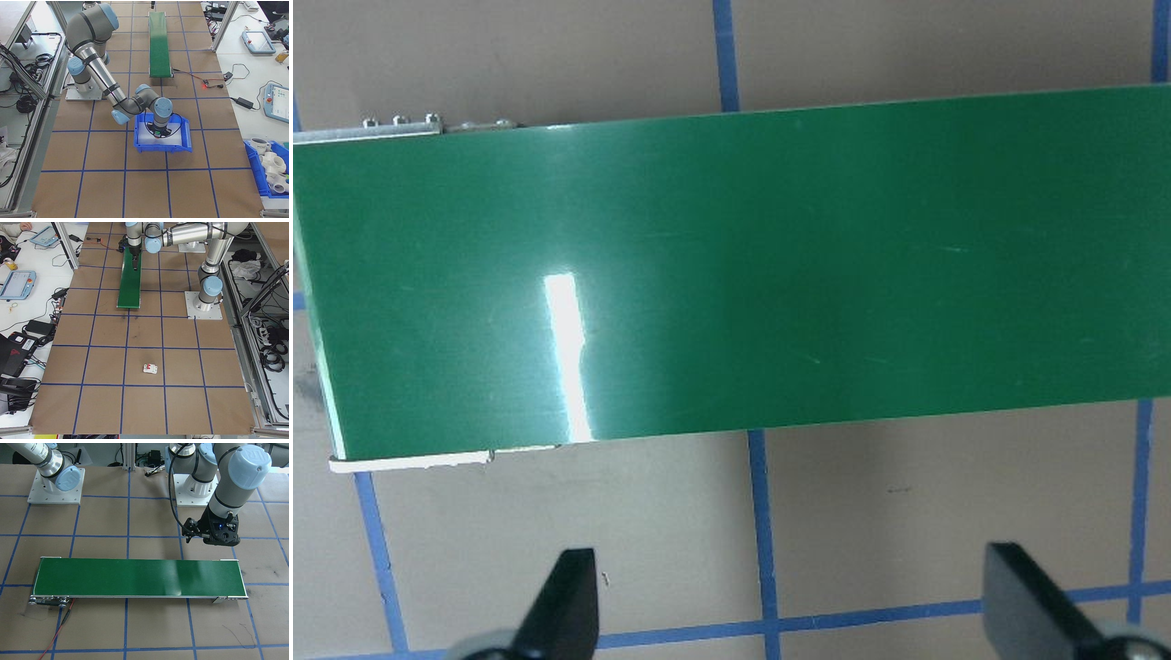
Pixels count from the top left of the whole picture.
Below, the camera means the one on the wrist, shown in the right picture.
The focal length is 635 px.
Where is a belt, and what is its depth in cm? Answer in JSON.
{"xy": [732, 275], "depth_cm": 30.5}
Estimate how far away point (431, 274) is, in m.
0.30
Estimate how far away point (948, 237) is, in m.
0.30
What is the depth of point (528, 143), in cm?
28.9
